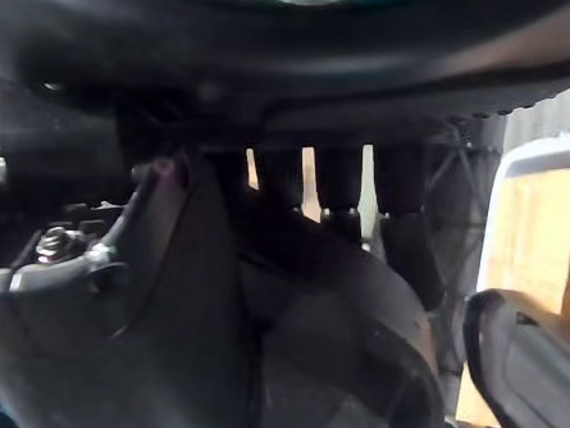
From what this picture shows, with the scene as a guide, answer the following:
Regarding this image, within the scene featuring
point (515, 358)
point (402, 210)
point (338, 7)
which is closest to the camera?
point (338, 7)

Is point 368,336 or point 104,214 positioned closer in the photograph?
point 104,214

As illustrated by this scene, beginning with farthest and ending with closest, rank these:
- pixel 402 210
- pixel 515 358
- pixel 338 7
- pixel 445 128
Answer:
pixel 515 358 > pixel 402 210 > pixel 445 128 > pixel 338 7

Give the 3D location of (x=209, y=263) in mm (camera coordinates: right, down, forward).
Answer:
(-13, 9, 67)

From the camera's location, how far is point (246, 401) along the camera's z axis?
0.254ft

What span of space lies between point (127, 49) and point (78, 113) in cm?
1.3

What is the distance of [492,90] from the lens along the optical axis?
0.201 feet

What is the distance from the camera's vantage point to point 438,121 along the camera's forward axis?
68 mm

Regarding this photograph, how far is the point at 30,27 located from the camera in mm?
50

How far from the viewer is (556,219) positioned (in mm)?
394

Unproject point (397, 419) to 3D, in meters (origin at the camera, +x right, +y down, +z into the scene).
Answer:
(0.024, 0.044, 0.085)

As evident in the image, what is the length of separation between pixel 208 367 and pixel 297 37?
0.055 meters

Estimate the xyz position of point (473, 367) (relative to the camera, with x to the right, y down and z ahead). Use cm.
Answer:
(21.0, 17.1, 44.3)

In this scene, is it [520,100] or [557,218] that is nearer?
[520,100]

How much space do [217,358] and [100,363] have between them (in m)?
0.022

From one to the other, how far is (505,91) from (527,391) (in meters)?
0.393

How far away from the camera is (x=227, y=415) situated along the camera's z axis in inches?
2.86

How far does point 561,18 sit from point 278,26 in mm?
38

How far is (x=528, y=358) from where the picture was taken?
0.360 metres

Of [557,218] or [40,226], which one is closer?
[40,226]

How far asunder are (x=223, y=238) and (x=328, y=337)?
0.107ft

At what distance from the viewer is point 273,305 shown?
3.33 inches

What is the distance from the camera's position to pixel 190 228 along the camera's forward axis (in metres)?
0.062
